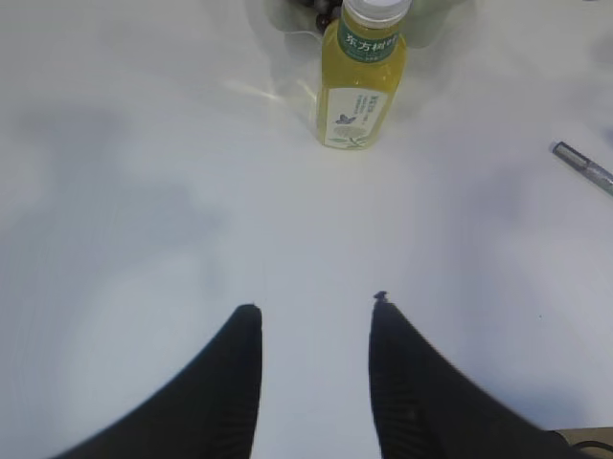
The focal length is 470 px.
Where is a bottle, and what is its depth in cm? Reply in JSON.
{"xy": [365, 47], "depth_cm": 30.8}
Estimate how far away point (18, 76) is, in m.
0.475
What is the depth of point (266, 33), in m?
0.492
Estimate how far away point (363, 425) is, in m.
0.409
